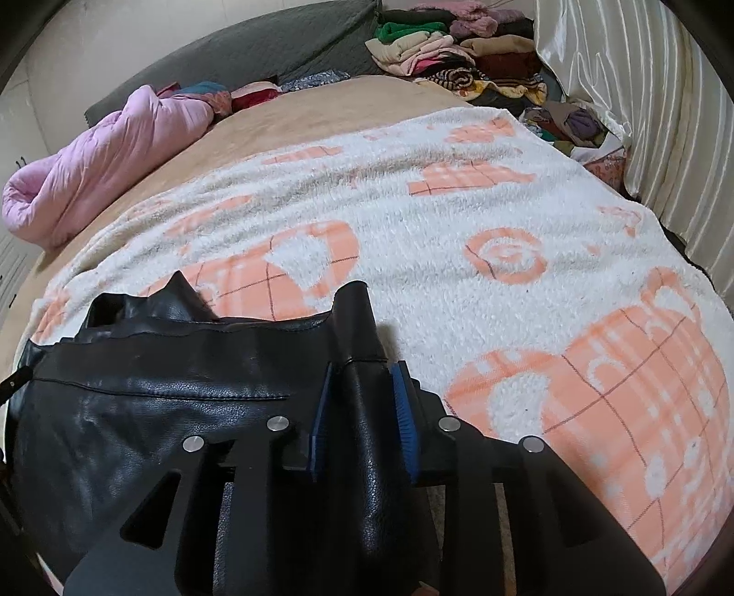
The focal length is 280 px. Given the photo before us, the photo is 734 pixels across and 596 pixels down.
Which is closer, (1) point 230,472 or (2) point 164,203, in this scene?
(1) point 230,472

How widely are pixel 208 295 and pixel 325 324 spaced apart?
0.110 m

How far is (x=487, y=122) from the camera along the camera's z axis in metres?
0.358

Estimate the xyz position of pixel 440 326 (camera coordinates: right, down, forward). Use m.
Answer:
(0.043, 0.014, 0.156)

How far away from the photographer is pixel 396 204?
0.232m

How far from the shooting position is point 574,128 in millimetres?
752

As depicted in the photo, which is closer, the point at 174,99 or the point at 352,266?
the point at 352,266

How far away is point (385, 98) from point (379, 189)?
1.663 feet

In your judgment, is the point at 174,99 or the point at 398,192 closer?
the point at 398,192

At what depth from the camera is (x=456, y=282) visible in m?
0.174

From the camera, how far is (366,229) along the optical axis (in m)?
0.215

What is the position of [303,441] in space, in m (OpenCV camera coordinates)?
(-0.017, 0.038, 0.069)

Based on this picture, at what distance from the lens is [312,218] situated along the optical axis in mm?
234

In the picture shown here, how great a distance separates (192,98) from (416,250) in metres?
1.262

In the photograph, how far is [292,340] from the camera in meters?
0.148

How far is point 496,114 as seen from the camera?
0.367 metres

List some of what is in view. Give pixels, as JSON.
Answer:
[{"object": "pale curtain", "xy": [642, 92]}, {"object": "grey headboard", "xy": [285, 50]}]

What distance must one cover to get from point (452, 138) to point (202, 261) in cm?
33.3
